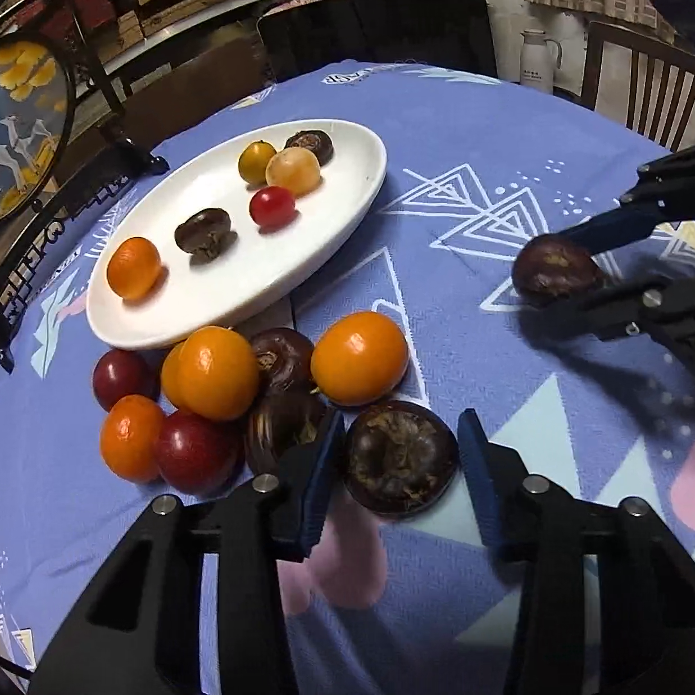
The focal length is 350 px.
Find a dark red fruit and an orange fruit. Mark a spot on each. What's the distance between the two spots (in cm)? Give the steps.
Dark red fruit: at (196, 452), depth ≈ 11.1 cm
Orange fruit: at (359, 358), depth ≈ 12.8 cm
Offset in the image plane ≈ 7.3 cm
Depth offset = 12.8 − 11.1 = 1.7 cm
Distance = √(offset in the image plane² + depth offset²) = √(7.3² + 1.7²) = 7.5 cm
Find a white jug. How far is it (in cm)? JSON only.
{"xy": [540, 64], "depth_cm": 94.3}
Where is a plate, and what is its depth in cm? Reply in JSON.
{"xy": [262, 267], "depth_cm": 20.0}
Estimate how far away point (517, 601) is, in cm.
8.9
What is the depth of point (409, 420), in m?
0.12
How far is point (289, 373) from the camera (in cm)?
14.0
